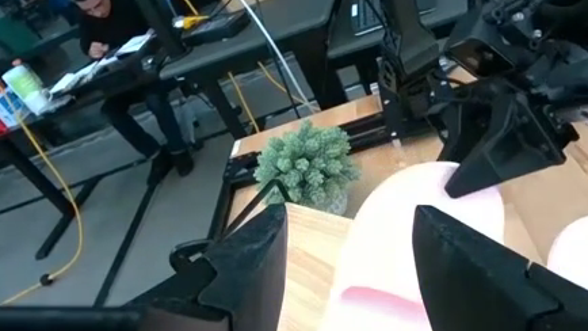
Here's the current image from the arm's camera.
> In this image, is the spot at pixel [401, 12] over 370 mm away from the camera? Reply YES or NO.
YES
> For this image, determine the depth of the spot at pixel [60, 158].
approximately 4170 mm
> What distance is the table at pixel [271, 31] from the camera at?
approximately 1031 mm
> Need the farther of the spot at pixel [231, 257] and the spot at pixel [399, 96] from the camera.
the spot at pixel [399, 96]
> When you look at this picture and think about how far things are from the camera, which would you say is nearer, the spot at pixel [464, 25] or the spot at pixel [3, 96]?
the spot at pixel [464, 25]
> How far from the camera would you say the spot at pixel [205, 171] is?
approximately 2876 mm
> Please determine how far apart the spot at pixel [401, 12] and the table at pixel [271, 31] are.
approximately 499 mm
